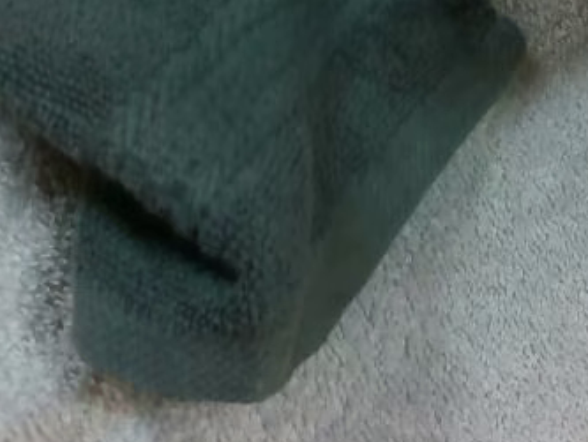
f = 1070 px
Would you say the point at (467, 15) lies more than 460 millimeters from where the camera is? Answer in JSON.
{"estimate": false}
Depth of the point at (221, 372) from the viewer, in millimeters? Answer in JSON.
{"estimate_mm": 235}
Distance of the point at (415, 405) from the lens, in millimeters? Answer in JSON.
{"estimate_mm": 282}
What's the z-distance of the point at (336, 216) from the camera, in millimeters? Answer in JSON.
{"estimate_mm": 270}
